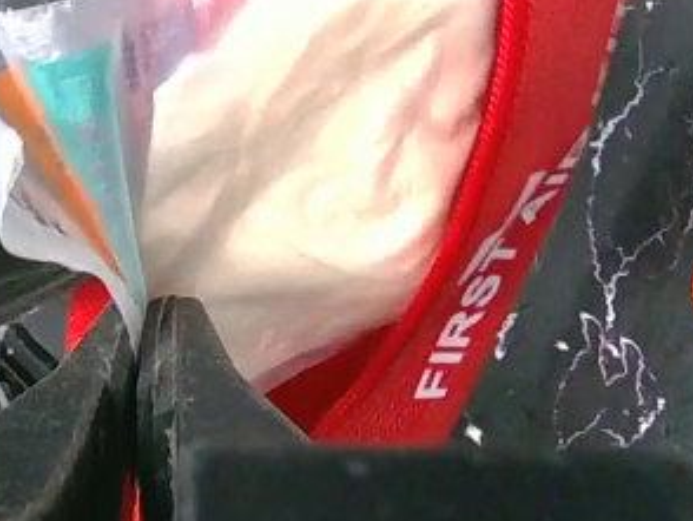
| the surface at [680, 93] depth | 26.7 cm |
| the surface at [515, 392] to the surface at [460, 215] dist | 16.2 cm |
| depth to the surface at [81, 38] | 12.0 cm |
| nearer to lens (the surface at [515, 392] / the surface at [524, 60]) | The surface at [524, 60] |
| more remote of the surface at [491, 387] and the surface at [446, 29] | The surface at [491, 387] |
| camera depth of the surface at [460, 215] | 15.0 cm |
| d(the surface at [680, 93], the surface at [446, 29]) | 14.5 cm |
